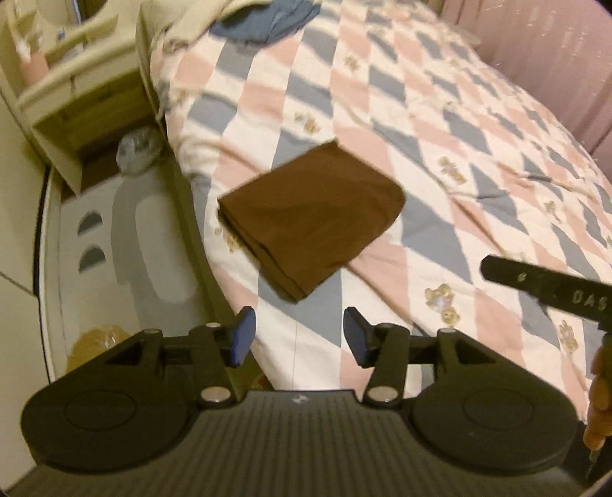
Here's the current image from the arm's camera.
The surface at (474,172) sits 56.8 cm from the camera.
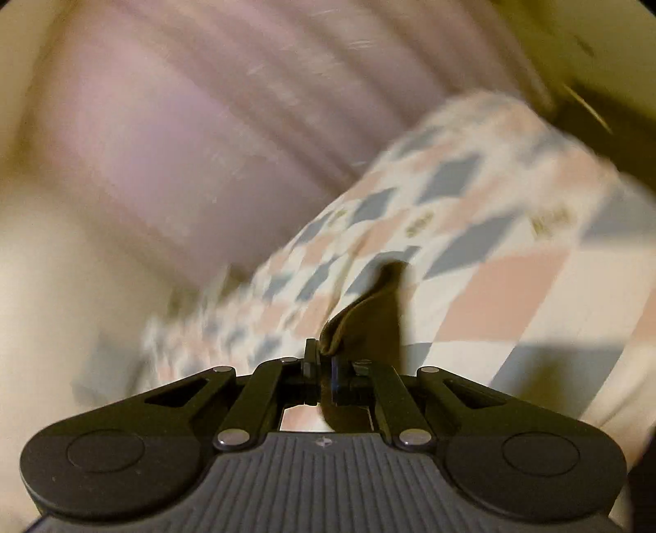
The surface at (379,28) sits 102.7 cm from the camera.
